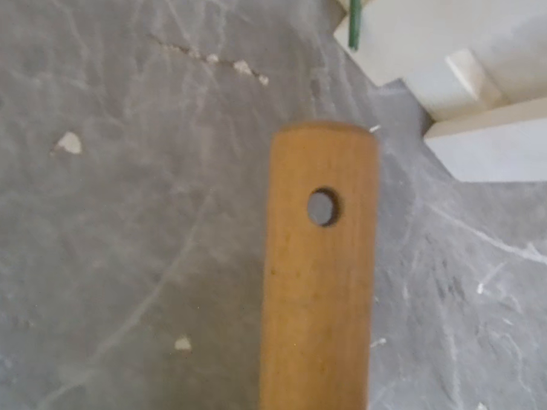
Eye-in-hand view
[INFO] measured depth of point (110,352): 0.095 metres.
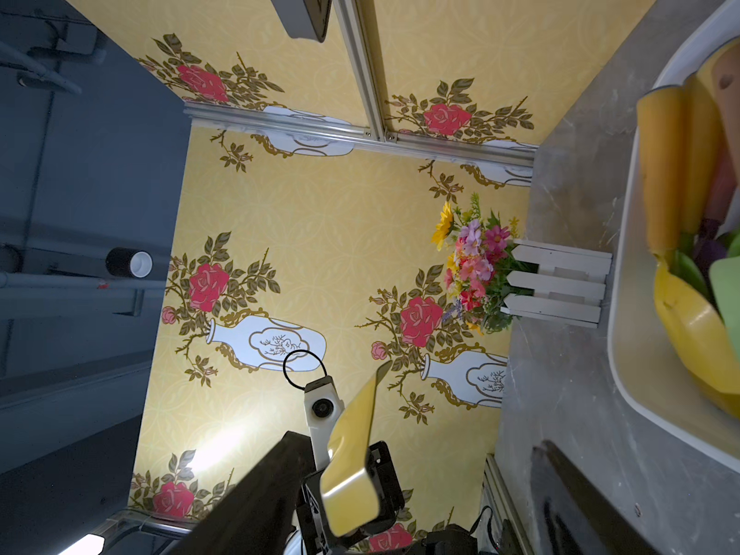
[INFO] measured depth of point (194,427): 0.894 metres.
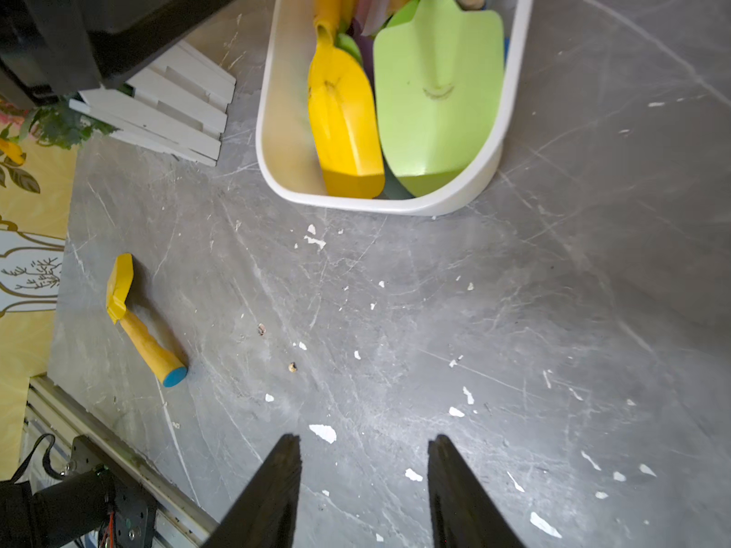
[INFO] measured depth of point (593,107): 0.184 metres.
